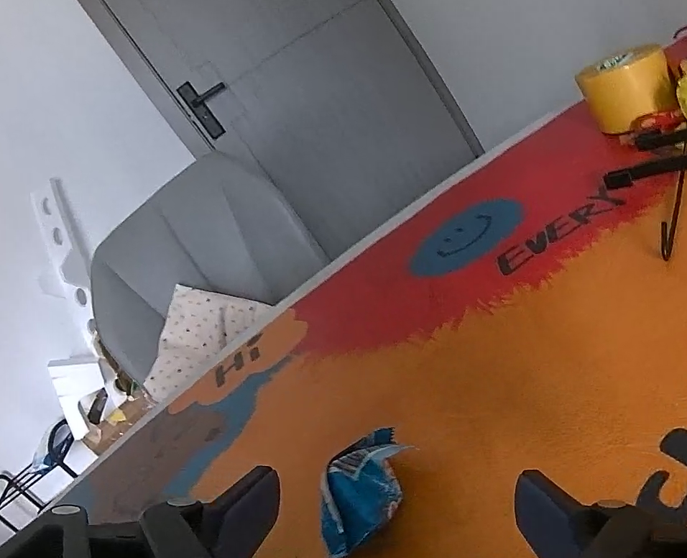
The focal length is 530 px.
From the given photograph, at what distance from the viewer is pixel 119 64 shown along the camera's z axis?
1593mm

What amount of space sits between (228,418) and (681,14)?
82.8 centimetres

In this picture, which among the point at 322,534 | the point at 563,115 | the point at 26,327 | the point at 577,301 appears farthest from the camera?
the point at 26,327

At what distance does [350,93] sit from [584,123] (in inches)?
57.22

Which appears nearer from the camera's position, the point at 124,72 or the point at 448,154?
the point at 124,72

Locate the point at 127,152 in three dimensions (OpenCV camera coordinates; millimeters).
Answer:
(-729, -438, 1681)

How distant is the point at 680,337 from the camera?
18.1 centimetres

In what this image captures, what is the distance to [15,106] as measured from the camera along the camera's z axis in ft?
5.072

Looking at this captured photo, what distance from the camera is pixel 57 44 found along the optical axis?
4.999ft

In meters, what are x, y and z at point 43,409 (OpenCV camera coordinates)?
(-1.206, 0.474, 1.852)

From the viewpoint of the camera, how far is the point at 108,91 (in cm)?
161.1

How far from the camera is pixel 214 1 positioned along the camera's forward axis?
5.229 feet

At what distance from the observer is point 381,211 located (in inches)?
75.31

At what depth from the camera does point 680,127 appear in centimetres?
29.4

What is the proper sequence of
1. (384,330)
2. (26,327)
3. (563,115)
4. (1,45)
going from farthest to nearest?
1. (26,327)
2. (1,45)
3. (563,115)
4. (384,330)

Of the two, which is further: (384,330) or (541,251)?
(384,330)

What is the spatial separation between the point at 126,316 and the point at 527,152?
2.675ft

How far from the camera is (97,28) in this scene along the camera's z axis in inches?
60.53

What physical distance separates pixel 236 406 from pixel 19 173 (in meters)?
1.702

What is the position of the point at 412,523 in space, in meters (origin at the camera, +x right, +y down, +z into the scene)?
(0.026, 0.095, 0.193)

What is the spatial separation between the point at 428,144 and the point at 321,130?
38.5 cm

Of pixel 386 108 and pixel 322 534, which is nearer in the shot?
pixel 322 534

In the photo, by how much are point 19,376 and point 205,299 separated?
133.9cm
